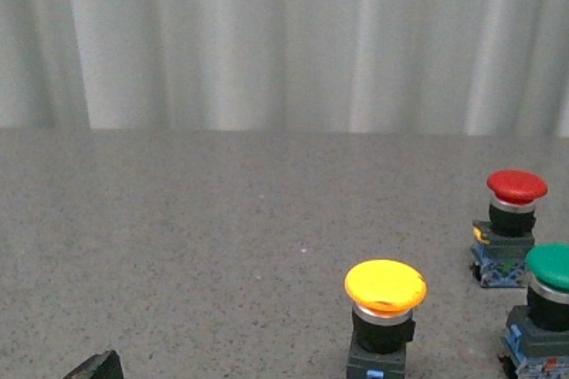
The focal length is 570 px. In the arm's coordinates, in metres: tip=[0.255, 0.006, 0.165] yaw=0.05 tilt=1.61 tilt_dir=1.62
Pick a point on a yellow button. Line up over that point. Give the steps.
Yellow button: at (383, 335)
Going straight down, the gripper lands: below the image
Offset right in the image ≈ 0.034 m
Offset up in the image ≈ 0.134 m
Image right, in the arm's axes = (cos(yaw), sin(yaw)) = (cos(0.05), sin(0.05)) = (0.999, 0.050)
Image up, in the arm's axes = (-sin(yaw), cos(yaw)) = (-0.050, 0.999)
Move = offset right × image right + offset up × image up = 0.034 × (0.999, 0.050) + 0.134 × (-0.050, 0.999) = (0.027, 0.136) m
Target = tip + move = (0.255, 0.006) + (0.027, 0.136) = (0.282, 0.142) m
Distance to move = √(0.027² + 0.136²) = 0.139 m
Lined up before the move (within 0.02 m)? 0.139 ≥ 0.02, so no
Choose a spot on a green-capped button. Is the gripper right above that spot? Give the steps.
Green-capped button: at (554, 314)
Going straight down, the gripper lands: below the image
Offset right in the image ≈ 0.123 m
Offset up in the image ≈ 0.155 m
Image right, in the arm's axes = (cos(yaw), sin(yaw)) = (cos(0.05), sin(0.05)) = (0.999, 0.050)
Image up, in the arm's axes = (-sin(yaw), cos(yaw)) = (-0.050, 0.999)
Move = offset right × image right + offset up × image up = 0.123 × (0.999, 0.050) + 0.155 × (-0.050, 0.999) = (0.115, 0.161) m
Target = tip + move = (0.255, 0.006) + (0.115, 0.161) = (0.370, 0.167) m
Distance to move = √(0.115² + 0.161²) = 0.198 m
Lined up (within 0.02 m)? 0.198 ≥ 0.02, so no
